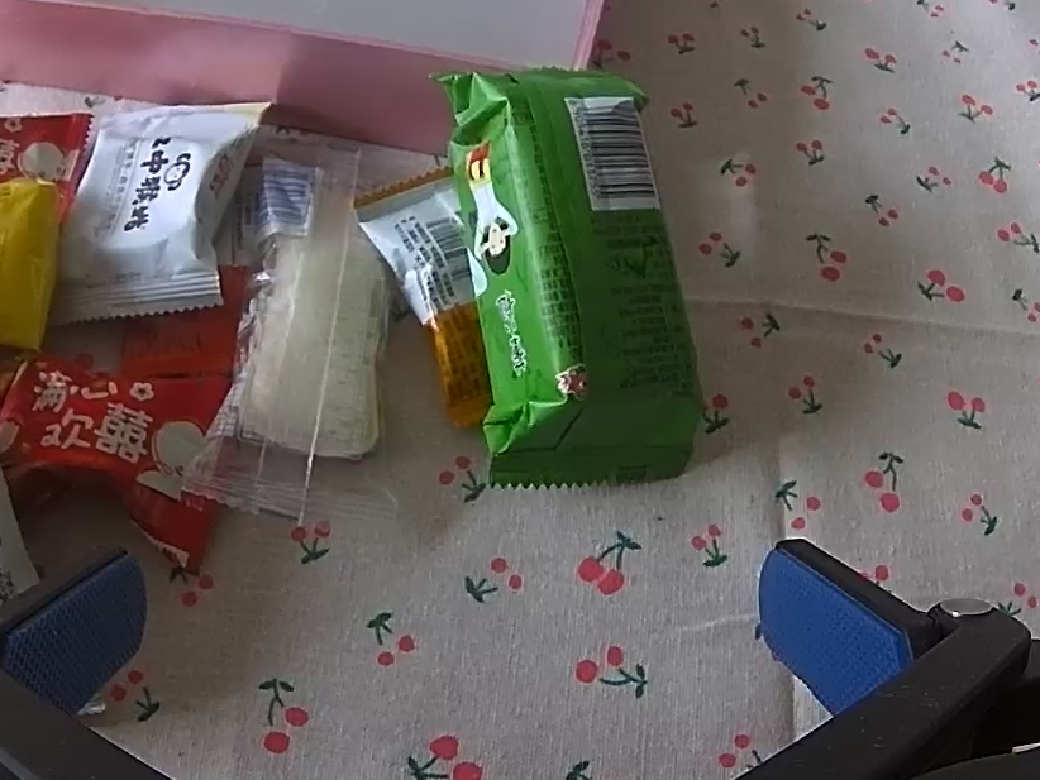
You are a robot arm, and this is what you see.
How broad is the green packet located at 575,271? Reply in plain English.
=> A grasp on the green packet located at 575,271 requires a jaw opening of about 5cm.
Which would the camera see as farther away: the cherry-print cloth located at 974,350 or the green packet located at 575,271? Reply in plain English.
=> In terms of distance to the camera, between the cherry-print cloth located at 974,350 and the green packet located at 575,271 the larger belongs to the cherry-print cloth.
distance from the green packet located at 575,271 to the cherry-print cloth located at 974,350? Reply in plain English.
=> The actual distance between the green packet located at 575,271 and the cherry-print cloth located at 974,350 is close to 15cm.
